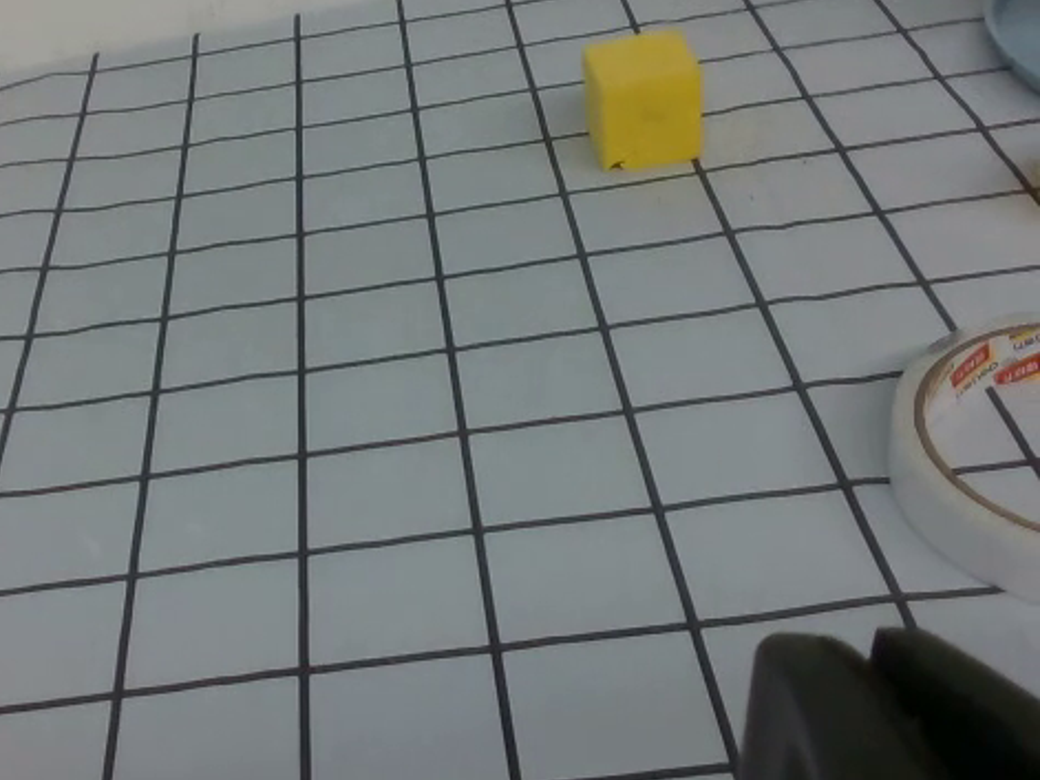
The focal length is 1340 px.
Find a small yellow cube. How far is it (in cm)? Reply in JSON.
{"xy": [639, 78], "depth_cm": 46.8}
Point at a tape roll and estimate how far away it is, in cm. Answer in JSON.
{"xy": [992, 542], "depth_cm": 31.3}
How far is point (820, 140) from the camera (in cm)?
48.3
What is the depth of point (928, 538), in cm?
33.0
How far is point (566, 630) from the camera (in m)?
0.33
